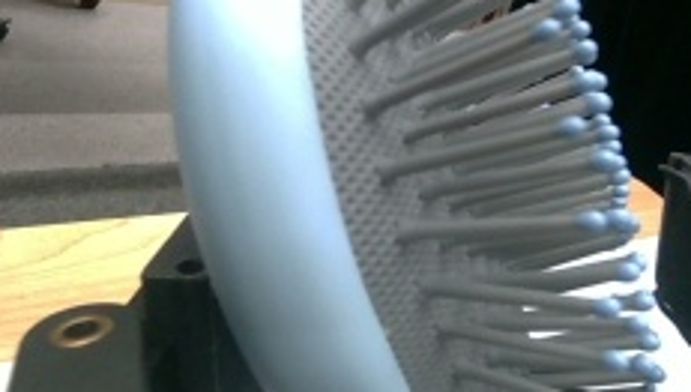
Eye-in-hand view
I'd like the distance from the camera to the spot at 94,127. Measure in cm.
144.8
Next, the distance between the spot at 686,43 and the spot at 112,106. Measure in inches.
49.5
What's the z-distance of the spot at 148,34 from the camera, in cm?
186.7
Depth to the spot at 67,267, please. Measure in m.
0.307
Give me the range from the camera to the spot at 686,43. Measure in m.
1.236
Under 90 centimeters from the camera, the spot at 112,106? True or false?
False.
